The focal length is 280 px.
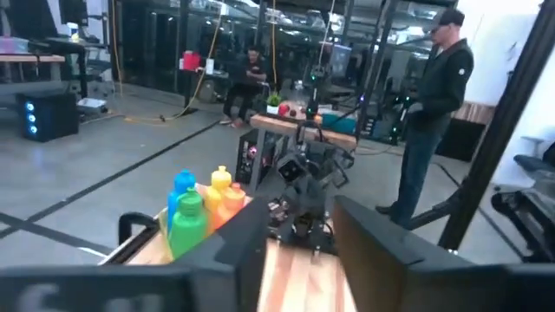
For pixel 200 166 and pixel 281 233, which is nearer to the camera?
pixel 281 233

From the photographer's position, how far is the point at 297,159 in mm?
593

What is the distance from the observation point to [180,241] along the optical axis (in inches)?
22.74

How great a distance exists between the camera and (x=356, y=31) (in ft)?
14.630

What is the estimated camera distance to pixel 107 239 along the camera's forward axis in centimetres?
185.6

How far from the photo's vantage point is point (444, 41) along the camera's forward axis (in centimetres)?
194.6

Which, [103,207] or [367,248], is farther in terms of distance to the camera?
[103,207]

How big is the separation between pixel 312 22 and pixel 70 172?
152.73 inches

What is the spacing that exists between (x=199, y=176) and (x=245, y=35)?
2902 millimetres

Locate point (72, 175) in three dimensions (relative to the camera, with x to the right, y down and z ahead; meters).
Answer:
(-1.874, 0.148, 2.516)

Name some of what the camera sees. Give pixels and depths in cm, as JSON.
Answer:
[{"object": "person", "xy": [438, 103], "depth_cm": 190.2}]

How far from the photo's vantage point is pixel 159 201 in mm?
2368

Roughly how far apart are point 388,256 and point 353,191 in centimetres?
318.2

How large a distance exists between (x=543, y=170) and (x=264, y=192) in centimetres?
338.2

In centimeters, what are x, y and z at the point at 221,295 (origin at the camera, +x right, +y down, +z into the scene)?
(-1.0, 2.3, 4.7)

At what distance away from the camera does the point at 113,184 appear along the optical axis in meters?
2.490

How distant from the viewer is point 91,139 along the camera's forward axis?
332.6 centimetres

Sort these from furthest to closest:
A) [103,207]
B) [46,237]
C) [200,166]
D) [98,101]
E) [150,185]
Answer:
[98,101], [200,166], [150,185], [103,207], [46,237]
